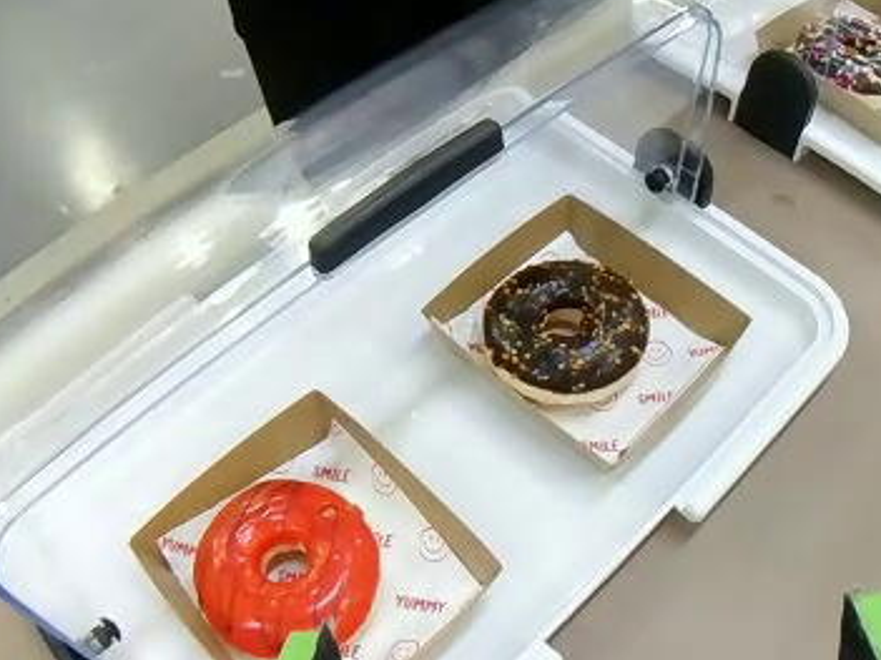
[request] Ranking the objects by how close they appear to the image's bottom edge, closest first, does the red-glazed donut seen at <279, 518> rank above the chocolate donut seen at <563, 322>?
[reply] Yes.
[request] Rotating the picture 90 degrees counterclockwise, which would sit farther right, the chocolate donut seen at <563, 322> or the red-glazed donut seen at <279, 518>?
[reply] The red-glazed donut.
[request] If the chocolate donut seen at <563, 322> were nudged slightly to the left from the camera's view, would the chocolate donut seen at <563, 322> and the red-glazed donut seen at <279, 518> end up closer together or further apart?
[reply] Closer together.
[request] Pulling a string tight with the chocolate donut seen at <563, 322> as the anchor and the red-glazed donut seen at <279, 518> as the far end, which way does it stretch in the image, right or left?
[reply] Left.
